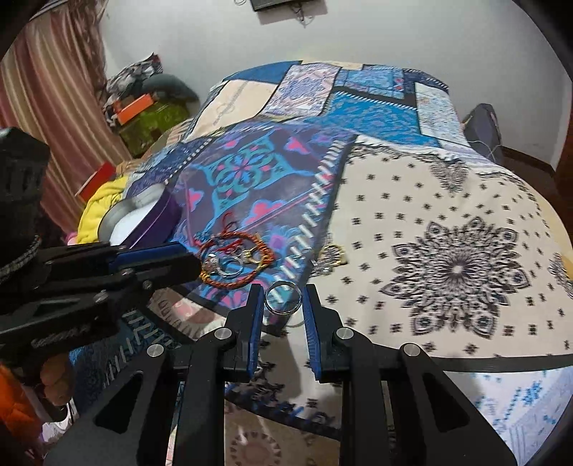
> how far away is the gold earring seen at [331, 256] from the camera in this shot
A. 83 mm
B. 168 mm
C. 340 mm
B
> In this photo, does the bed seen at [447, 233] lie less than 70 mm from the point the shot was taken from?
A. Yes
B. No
B
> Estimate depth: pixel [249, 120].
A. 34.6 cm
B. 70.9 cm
A
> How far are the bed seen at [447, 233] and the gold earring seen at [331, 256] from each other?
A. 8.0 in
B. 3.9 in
B
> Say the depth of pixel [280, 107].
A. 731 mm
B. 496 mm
B
